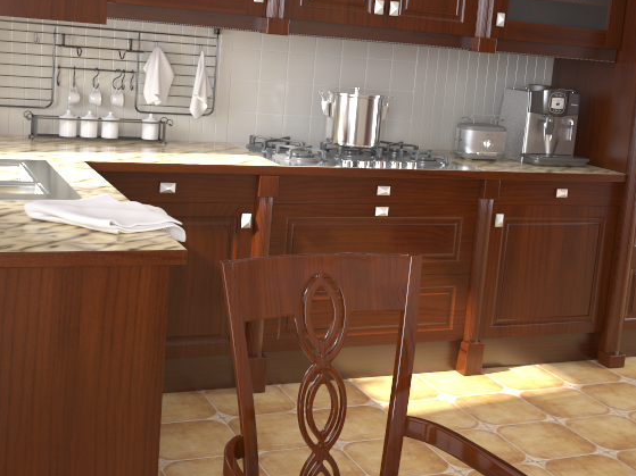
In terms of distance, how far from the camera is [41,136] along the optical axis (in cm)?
359

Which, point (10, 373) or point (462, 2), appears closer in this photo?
point (10, 373)

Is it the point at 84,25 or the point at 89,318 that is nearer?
the point at 89,318

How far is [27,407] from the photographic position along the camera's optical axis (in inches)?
80.5

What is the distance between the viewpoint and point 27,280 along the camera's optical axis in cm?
199

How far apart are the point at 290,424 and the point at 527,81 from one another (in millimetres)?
2022

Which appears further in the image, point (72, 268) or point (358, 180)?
point (358, 180)

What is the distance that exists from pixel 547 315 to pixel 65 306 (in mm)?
2502

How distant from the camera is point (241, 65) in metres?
3.95

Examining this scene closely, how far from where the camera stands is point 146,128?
3742mm

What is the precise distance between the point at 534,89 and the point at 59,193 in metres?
2.31

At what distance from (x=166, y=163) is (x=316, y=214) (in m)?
0.58

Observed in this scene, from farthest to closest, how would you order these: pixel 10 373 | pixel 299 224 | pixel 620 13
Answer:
pixel 620 13 > pixel 299 224 > pixel 10 373

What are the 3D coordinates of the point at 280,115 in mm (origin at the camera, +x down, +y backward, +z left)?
(-497, -4061, 150)

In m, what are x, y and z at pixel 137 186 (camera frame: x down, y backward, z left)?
(-0.17, -3.31, 0.59)

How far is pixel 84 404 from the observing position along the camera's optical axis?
2.09 meters

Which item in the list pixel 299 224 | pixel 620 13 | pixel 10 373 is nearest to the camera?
pixel 10 373

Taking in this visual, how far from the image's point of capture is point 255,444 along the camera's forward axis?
1.50m

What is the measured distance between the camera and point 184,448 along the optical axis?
3.10m

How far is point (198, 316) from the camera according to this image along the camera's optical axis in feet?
11.4

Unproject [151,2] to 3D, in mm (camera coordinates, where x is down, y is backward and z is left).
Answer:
(-773, -3311, 544)

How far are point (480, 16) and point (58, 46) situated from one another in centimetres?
155

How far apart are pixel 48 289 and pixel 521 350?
8.23 feet
